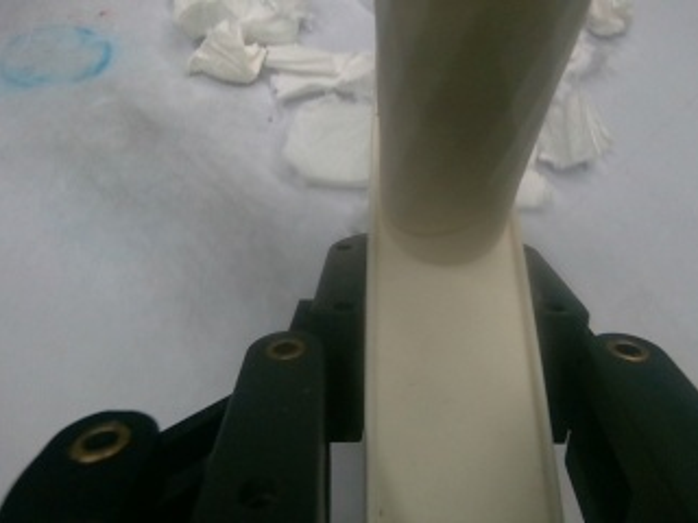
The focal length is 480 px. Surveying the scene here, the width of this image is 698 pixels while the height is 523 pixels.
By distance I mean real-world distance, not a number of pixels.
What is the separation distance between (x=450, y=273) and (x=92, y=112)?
7.90 inches

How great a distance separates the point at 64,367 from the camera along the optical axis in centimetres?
16.4

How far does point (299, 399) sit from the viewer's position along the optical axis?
6.2 centimetres

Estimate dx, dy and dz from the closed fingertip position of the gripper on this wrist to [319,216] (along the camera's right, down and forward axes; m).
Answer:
(-0.030, -0.025, 0.084)

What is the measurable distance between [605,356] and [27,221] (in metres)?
0.20

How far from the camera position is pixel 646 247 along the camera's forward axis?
0.629ft

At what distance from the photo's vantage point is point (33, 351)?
166mm

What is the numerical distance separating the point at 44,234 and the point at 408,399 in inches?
6.79

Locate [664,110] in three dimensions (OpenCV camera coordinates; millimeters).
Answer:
(165, -80, 234)

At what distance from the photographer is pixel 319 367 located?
0.225 feet

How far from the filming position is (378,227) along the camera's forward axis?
0.09m

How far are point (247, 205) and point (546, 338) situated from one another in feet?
0.48

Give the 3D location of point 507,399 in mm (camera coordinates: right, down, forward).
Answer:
(25, 21, 71)

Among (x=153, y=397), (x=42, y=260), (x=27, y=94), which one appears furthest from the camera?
(x=27, y=94)

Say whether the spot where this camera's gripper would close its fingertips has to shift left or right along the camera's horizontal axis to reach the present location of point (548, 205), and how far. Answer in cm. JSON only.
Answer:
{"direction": "right", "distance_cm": 6.9}

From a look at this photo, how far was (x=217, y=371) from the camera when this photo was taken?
164mm

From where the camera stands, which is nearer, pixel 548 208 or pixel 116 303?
pixel 116 303

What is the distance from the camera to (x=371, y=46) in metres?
0.25

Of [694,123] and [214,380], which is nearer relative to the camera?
[214,380]

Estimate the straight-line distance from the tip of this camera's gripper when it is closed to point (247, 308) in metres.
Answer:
0.09

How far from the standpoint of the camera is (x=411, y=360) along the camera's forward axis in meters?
0.08

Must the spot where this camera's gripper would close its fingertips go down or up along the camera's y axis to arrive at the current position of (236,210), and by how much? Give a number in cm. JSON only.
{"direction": "up", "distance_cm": 2.7}

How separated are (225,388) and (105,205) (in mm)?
92

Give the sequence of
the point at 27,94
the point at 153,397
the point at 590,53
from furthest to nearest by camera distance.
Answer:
the point at 590,53 > the point at 27,94 > the point at 153,397

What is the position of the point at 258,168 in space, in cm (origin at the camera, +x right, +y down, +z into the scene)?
(-3.8, -4.0, 20.6)

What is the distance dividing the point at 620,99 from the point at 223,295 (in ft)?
0.72
